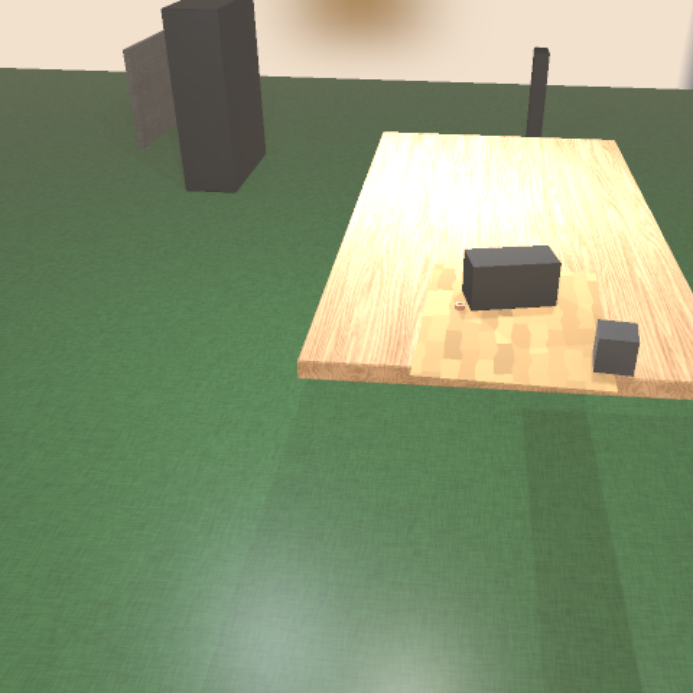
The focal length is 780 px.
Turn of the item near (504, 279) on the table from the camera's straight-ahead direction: 87 degrees
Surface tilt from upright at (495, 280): 0 degrees
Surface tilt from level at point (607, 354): 90 degrees
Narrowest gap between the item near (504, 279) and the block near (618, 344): 4.9 in
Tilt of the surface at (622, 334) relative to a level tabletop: 2 degrees
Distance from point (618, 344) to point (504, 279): 7.8 in
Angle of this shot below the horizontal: 31 degrees
